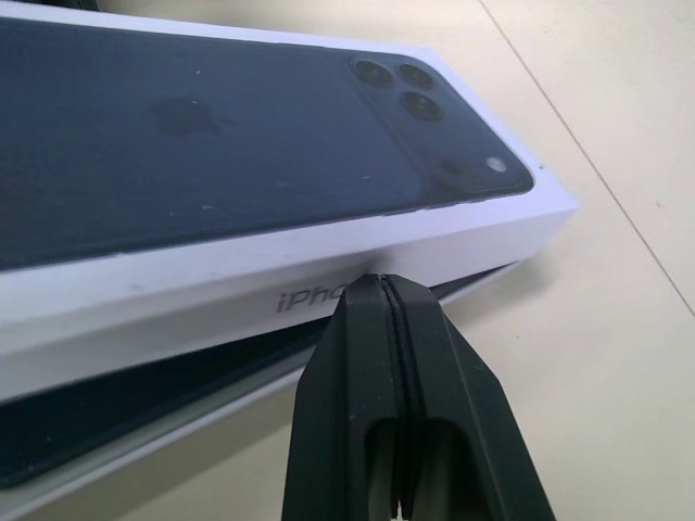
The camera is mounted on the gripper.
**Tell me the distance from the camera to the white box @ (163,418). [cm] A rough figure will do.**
approx. 10 centimetres

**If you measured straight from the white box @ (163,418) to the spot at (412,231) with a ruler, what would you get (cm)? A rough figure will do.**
approx. 7 centimetres

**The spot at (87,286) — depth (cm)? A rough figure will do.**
approx. 7 centimetres

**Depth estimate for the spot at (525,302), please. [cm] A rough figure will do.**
approx. 18 centimetres

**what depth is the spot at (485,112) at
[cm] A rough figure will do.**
approx. 16 centimetres

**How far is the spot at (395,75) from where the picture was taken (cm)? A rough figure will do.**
approx. 15 centimetres

